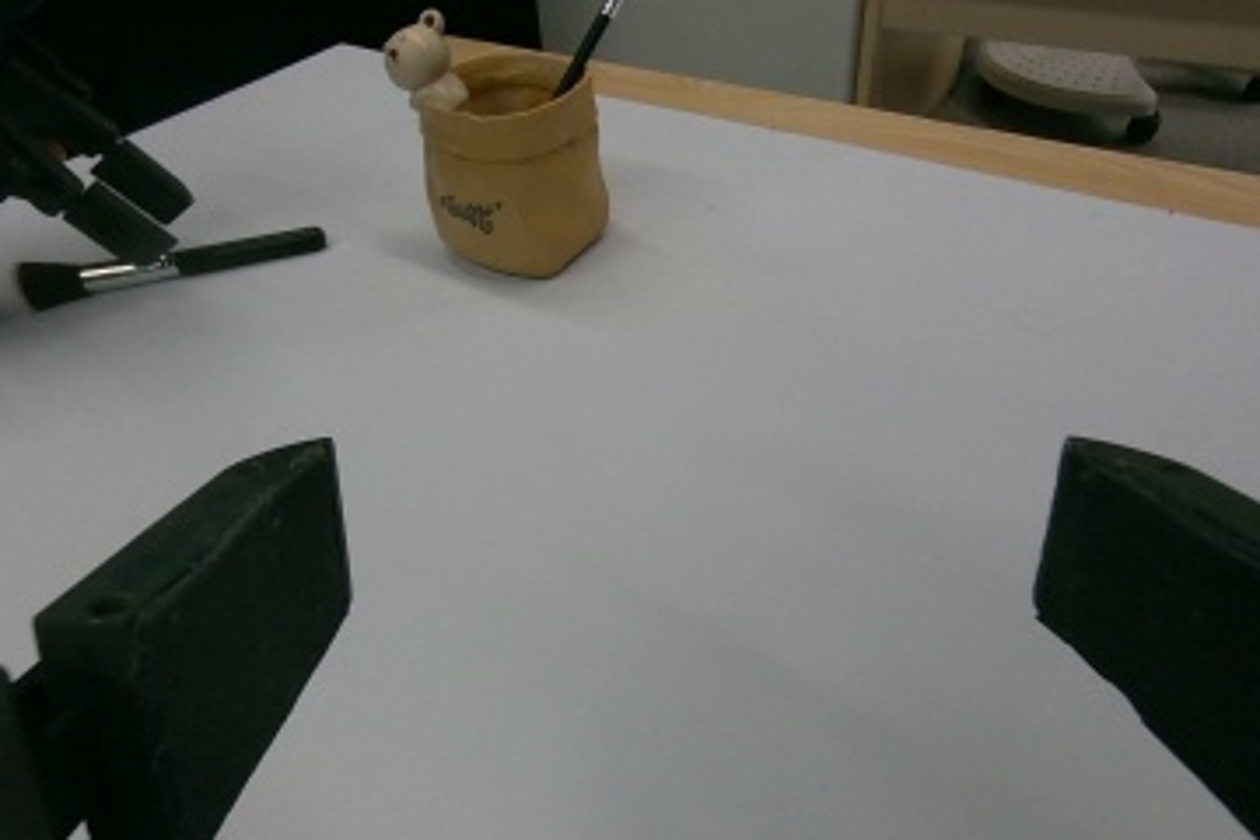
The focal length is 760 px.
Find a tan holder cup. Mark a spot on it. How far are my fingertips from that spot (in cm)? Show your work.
Where the fingertips would meet: pixel (681, 462), depth ≈ 11.2 cm
Tan holder cup: pixel (516, 190), depth ≈ 31.9 cm
Ahead = object depth - fingertip depth = 31.9 - 11.2 = 20.7 cm
Right of the fingertips ≈ -5.3 cm
Down from the fingertips ≈ -10.2 cm
Straight-line distance = sqrt(ahead^2 + right^2 + down^2) = sqrt(20.7^2 + (-5.3)^2 + (-10.2)^2) = 23.7 cm
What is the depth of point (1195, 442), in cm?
24.5
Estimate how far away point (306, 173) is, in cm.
45.9
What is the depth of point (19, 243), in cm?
42.7
